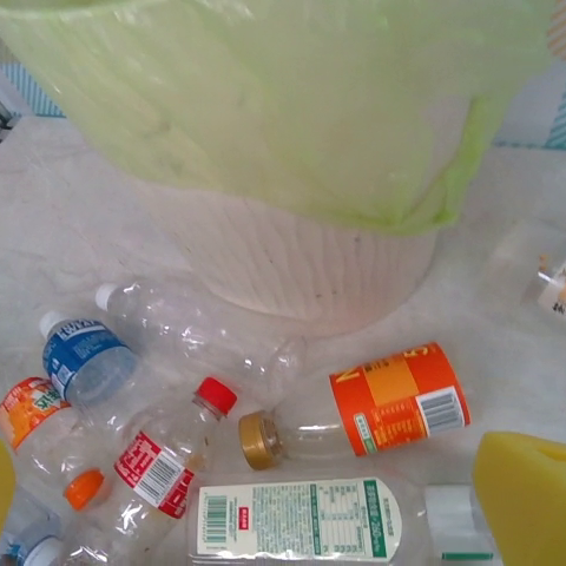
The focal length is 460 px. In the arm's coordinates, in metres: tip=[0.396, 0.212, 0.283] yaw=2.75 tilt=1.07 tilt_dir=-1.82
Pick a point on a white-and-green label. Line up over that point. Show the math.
White-and-green label: pixel (329, 518)
Spot straight below the gripper: (333, 546)
Gap right in the picture: about 0.000 m
Gap up in the picture: about 0.014 m
Picture right, in the arm's axes = (cos(yaw), sin(yaw)) = (cos(2.75), sin(2.75)) = (-0.924, 0.382)
Picture up, in the arm's axes = (-sin(yaw), cos(yaw)) = (-0.382, -0.924)
Move = gap right * picture right + gap up * picture up = 0.000 * (-0.924, 0.382) + 0.014 * (-0.382, -0.924) = (-0.005, -0.013) m
New position = tip + move = (0.396, 0.212) + (-0.005, -0.013) = (0.391, 0.199) m
Length of the move = sqrt((-0.005)^2 + (-0.013)^2) = 0.014 m
Lined up already (within 0.02 m)? 0.014 < 0.02, so yes
